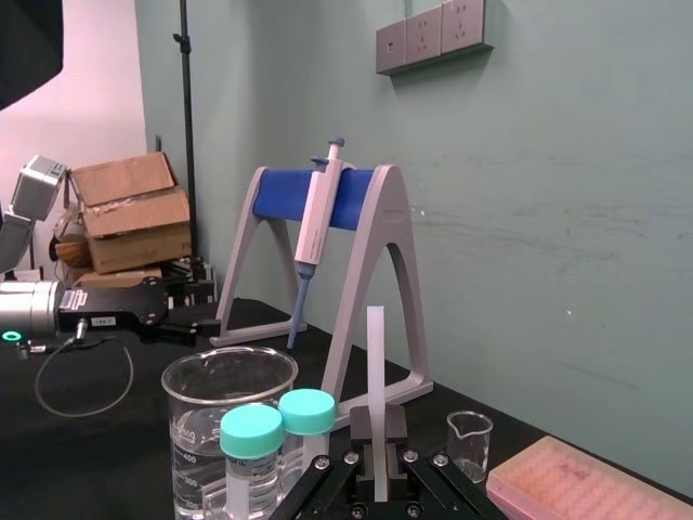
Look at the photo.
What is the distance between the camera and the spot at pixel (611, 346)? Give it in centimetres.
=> 63 centimetres
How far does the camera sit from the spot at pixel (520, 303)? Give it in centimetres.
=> 74 centimetres
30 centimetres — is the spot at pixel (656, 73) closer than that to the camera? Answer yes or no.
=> no
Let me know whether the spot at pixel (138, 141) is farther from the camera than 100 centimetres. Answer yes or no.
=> yes
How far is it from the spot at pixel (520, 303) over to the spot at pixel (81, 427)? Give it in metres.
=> 0.65 metres
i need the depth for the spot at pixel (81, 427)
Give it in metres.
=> 0.43 metres
